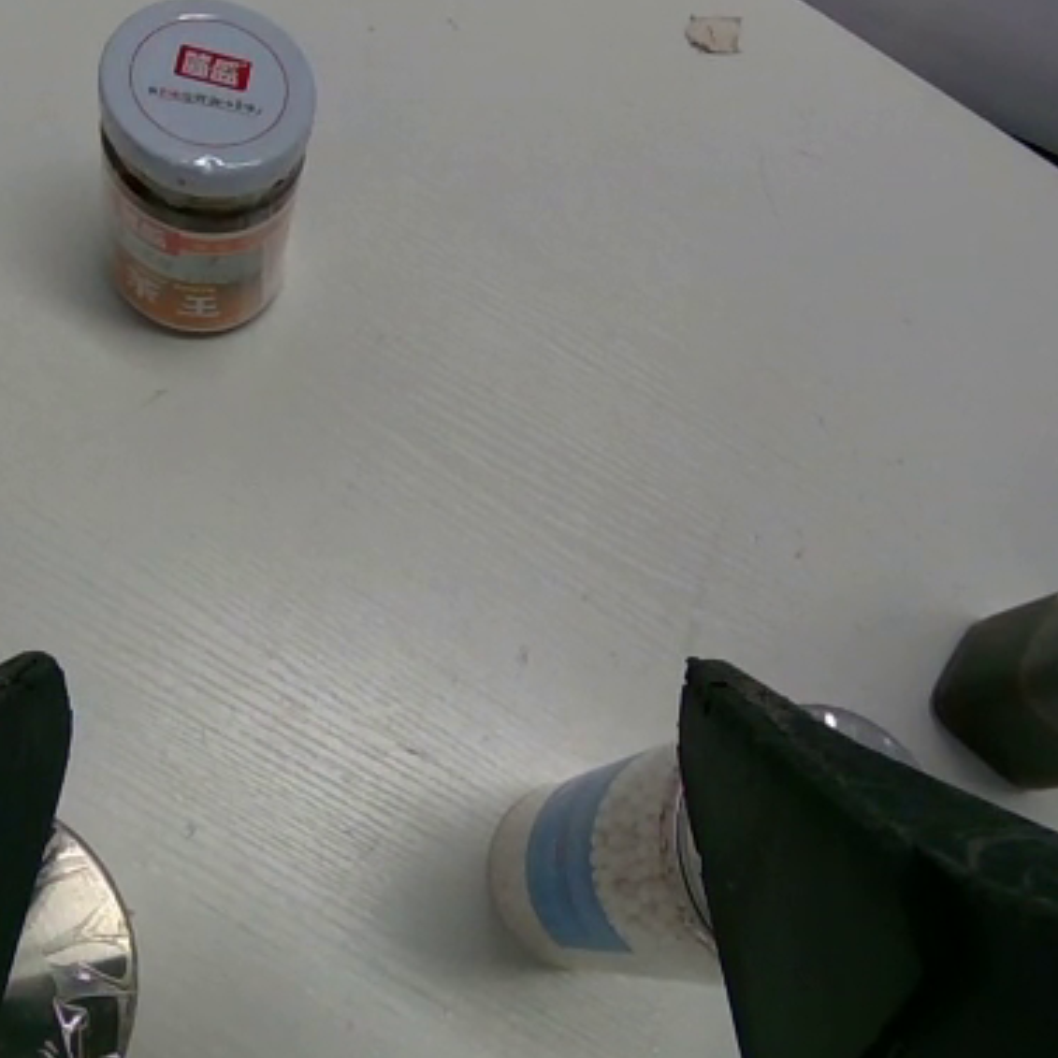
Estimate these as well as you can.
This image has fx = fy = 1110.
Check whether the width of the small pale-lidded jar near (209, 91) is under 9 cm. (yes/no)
yes
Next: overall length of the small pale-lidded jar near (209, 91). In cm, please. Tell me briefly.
Along its longest axis, the small pale-lidded jar near (209, 91) measures 10.4 cm.
